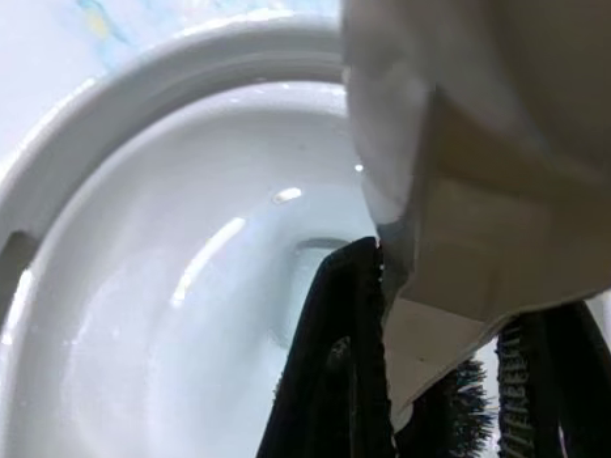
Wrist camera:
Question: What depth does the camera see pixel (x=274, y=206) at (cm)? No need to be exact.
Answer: about 51 centimeters

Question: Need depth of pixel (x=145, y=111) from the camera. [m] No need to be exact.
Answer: about 0.42 meters

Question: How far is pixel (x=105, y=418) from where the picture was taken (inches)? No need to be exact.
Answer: about 19 inches

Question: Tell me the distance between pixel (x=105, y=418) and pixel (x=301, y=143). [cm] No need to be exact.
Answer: about 19 centimeters

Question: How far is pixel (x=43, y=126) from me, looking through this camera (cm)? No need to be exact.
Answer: about 38 centimeters

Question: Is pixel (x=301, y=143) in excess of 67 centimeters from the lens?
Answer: no

